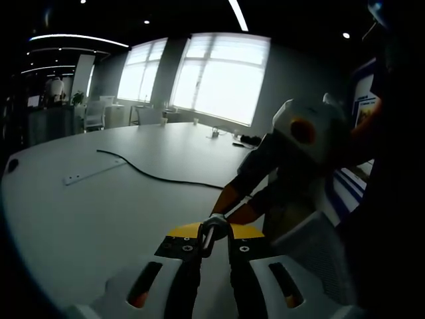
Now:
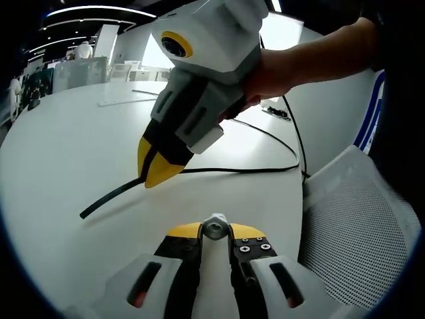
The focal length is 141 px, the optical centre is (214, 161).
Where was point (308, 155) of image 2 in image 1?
hidden
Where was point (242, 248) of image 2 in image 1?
on the gripper
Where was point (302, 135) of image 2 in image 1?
hidden
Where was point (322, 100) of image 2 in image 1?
hidden
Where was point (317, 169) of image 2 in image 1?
hidden
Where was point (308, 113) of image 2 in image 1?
hidden
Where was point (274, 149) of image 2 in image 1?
hidden
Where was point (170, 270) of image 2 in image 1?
on the gripper
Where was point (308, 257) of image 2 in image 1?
out of view
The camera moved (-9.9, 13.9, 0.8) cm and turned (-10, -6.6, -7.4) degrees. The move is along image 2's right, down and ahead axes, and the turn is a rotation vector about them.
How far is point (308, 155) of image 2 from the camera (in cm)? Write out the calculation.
In image 1: hidden, so can't triangulate
Depth ~ 214.3 cm
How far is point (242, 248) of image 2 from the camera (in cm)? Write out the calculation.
In image 1: it moves with the camera, so can't triangulate
Depth ~ 7.2 cm
